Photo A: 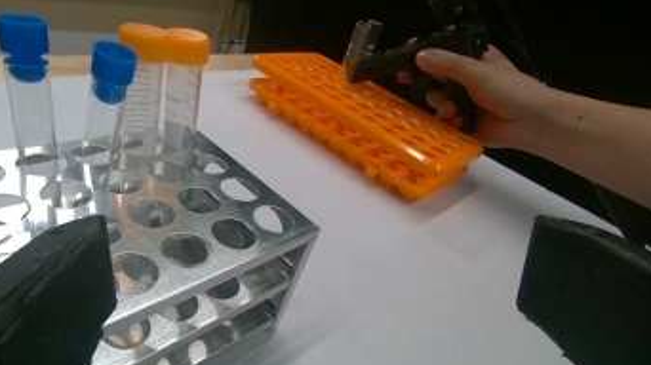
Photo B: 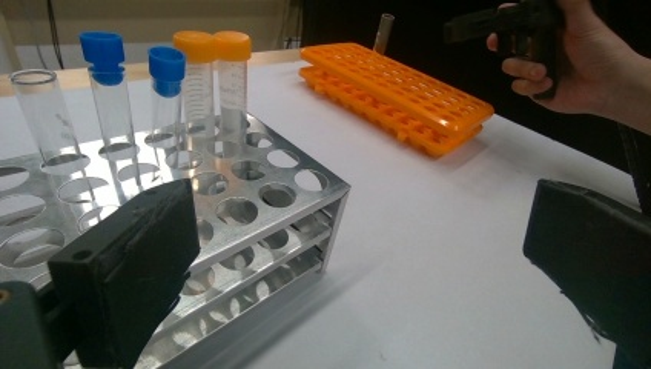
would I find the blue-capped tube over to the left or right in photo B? left
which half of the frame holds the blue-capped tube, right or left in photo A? left
